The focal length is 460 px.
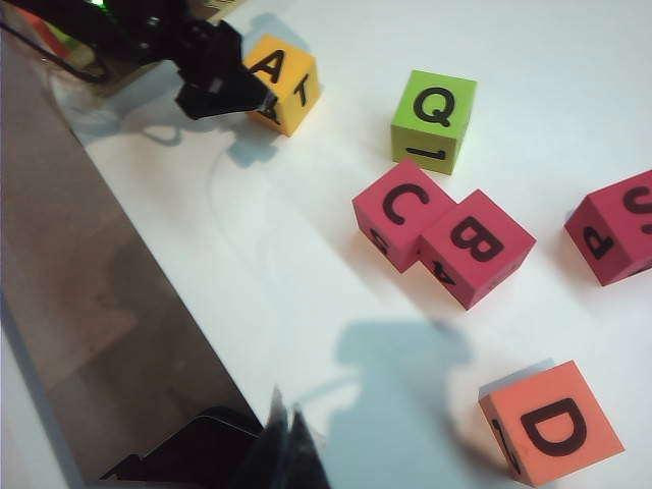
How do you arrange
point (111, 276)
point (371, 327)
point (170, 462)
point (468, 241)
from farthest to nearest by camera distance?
point (111, 276) → point (170, 462) → point (371, 327) → point (468, 241)

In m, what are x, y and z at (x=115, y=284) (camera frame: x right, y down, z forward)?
(-0.577, 0.111, 1.241)

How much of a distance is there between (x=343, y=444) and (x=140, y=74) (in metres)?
0.398

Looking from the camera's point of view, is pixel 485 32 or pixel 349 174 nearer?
pixel 349 174

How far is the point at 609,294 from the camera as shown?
0.318 meters

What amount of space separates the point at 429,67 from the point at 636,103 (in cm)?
16.8

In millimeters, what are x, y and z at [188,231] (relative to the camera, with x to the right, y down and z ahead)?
(-121, -10, 393)

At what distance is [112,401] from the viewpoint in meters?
1.130

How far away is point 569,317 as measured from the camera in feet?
1.040

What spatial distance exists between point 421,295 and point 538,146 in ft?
0.508

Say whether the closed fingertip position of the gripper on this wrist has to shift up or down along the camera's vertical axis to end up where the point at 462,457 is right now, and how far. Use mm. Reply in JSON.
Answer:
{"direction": "down", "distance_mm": 99}

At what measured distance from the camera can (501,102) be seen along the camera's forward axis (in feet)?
1.280

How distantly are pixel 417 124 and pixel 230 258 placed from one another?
0.179m

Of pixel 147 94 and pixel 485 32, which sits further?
pixel 147 94

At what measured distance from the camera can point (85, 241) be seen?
130.6cm

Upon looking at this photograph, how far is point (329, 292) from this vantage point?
0.351 m

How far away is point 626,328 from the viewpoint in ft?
1.012

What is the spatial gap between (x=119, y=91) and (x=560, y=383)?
0.461 meters

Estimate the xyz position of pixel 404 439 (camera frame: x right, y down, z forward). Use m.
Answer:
(0.048, 0.129, 0.305)

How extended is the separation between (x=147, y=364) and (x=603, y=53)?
112.0 centimetres

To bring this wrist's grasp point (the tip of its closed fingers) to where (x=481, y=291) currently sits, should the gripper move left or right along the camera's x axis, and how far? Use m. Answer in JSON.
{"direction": "right", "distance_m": 0.107}

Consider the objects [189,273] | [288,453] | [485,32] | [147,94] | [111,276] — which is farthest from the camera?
[111,276]

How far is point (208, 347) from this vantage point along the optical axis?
1132 millimetres

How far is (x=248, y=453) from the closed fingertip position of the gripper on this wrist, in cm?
90.7

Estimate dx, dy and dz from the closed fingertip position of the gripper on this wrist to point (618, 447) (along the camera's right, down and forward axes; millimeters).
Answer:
(158, 69, 145)

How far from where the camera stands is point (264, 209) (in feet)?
1.275

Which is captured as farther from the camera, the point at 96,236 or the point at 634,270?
the point at 96,236
